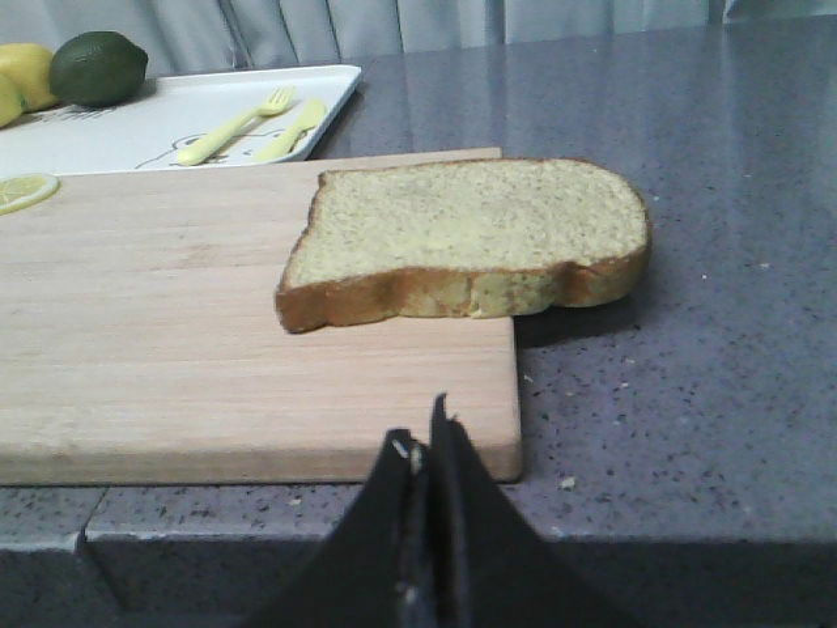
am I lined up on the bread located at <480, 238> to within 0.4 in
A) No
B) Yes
A
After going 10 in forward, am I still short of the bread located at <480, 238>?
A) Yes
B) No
B
